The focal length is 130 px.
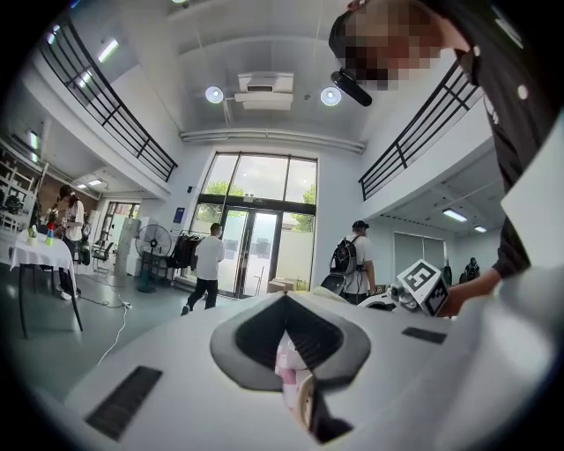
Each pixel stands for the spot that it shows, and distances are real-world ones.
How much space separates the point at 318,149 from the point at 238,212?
3186 millimetres

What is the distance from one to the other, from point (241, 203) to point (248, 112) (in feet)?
10.696

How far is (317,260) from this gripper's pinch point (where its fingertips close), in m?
3.171

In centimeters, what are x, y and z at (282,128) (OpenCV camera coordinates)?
(-2.1, -321.9, 377.5)

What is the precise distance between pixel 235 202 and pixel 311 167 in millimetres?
2558

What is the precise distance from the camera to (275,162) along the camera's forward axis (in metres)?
4.016

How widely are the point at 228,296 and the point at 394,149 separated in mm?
5287

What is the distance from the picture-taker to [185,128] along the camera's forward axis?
3520 mm

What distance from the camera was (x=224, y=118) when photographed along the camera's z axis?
12.522 feet

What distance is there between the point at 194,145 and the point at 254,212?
140.83 inches

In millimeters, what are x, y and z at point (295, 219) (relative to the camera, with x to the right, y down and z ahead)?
(337, -174, 3540)

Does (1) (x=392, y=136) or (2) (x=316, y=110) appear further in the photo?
(2) (x=316, y=110)

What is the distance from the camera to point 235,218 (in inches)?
138.50

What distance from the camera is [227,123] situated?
3.544 metres

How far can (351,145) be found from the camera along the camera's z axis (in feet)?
11.557

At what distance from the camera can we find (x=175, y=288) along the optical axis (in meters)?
2.664

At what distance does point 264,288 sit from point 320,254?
63.12 inches

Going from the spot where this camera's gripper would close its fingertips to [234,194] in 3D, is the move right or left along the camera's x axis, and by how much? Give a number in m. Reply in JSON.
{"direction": "left", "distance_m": 1.410}

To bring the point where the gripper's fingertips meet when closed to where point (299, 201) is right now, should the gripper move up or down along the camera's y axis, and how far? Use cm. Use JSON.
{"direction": "up", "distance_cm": 75.3}

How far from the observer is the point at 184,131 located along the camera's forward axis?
11.651ft

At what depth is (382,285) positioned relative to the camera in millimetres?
2856

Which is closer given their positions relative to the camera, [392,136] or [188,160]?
[392,136]

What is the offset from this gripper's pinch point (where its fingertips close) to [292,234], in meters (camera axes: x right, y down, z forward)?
(0.228, 0.169, 3.335)

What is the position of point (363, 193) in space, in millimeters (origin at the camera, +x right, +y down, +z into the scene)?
(2252, -925, 3344)
